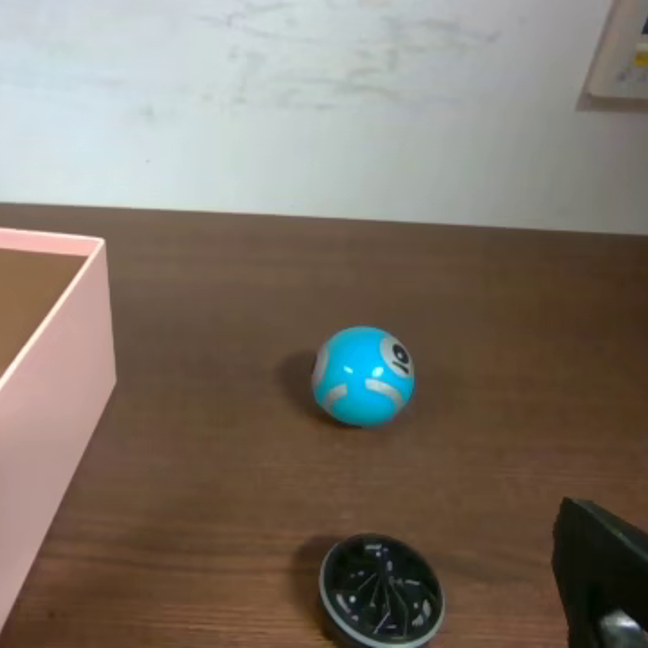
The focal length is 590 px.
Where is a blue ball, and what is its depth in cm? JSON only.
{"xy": [364, 369], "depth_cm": 32.6}
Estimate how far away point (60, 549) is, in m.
0.275
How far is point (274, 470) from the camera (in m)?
0.324
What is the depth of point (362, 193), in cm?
61.1
